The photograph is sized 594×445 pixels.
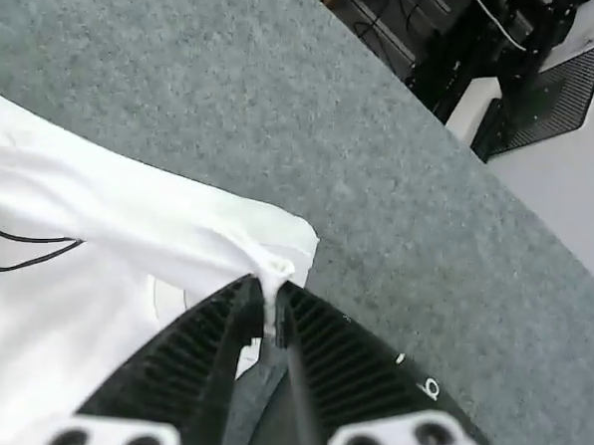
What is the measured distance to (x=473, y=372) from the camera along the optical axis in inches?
14.30

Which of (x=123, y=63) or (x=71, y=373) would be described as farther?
(x=123, y=63)

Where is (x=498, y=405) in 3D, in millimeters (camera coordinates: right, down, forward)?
(164, 149, 370)

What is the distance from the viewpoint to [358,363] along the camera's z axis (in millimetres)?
95

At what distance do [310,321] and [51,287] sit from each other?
0.625 feet

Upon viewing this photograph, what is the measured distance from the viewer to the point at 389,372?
3.59 inches

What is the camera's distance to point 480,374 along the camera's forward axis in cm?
36.6

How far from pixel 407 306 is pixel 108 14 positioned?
290 mm

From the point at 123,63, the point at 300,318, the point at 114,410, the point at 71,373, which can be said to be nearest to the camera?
the point at 114,410

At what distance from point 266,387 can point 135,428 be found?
231mm

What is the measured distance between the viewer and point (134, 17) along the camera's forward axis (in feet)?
0.98

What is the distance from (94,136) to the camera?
0.914 ft

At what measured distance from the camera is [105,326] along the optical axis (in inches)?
9.57

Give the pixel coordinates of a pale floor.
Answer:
[581,185]

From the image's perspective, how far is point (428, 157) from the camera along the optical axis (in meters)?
0.37

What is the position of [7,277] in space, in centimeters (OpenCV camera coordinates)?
(-15.4, 2.9, 24.2)

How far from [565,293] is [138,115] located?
1.261 ft

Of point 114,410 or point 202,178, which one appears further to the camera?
point 202,178
